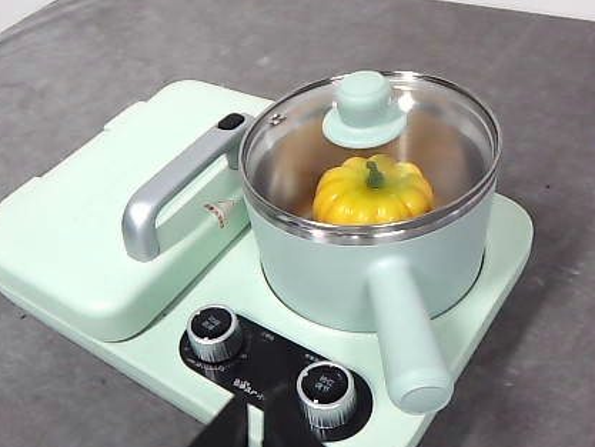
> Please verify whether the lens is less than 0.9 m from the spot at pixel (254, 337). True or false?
true
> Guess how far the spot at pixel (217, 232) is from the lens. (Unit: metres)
around 0.460 m
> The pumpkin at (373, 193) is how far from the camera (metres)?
around 0.424 m
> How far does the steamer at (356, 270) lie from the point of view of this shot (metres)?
around 0.365 m
